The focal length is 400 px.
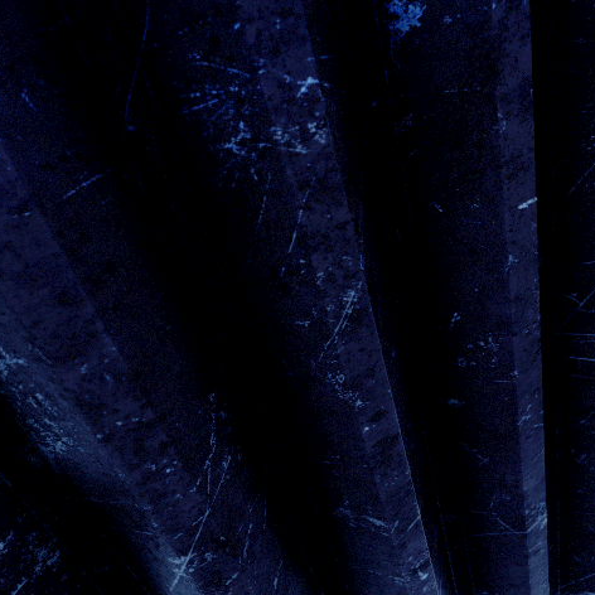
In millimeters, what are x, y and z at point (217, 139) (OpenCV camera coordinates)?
(-148, -290, 742)

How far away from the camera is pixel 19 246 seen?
0.60 meters

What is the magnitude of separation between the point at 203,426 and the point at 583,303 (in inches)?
49.8

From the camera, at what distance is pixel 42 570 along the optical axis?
34.7 inches

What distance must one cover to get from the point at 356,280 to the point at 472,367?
574 mm

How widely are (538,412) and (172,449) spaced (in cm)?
111

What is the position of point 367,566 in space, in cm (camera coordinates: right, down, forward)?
(22, 86, 128)

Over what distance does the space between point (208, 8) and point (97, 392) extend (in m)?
0.67

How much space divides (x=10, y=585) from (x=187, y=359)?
598 millimetres

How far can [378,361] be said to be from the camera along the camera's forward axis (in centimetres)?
95

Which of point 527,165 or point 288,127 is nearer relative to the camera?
point 288,127

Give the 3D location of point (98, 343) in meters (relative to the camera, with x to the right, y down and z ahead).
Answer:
(-0.34, 0.08, 0.69)

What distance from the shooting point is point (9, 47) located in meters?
0.58

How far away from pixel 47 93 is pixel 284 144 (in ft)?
1.25

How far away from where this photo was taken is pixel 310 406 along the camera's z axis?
1.01 metres

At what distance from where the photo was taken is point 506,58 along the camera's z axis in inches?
33.4

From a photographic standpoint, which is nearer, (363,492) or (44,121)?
(44,121)

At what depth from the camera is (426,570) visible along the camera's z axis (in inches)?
50.7

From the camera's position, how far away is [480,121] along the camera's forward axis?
2.95 ft

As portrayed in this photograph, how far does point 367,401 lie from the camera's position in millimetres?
975

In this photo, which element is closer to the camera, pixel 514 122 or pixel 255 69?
pixel 255 69

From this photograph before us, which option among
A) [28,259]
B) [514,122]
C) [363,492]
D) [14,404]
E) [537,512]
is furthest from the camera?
[537,512]

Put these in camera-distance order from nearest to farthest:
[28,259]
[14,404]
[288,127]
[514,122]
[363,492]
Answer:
1. [28,259]
2. [288,127]
3. [14,404]
4. [514,122]
5. [363,492]
